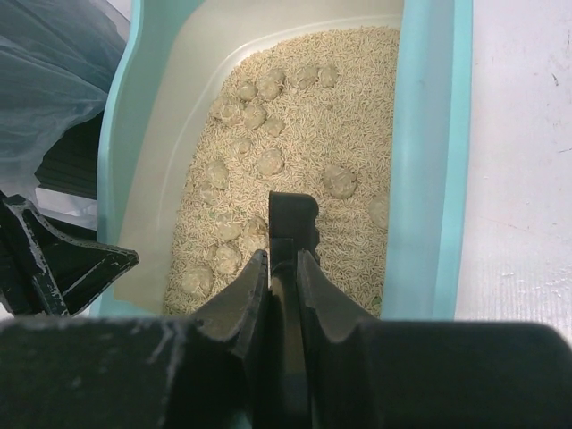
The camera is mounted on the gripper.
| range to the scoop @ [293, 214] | 7.1 inches |
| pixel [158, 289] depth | 16.1 inches |
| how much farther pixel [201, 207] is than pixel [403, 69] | 8.3 inches |
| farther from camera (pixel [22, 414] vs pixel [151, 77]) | Pixel [151, 77] |
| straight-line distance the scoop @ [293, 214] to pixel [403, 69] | 4.4 inches |
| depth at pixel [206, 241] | 15.9 inches |
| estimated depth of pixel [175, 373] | 1.5 inches |
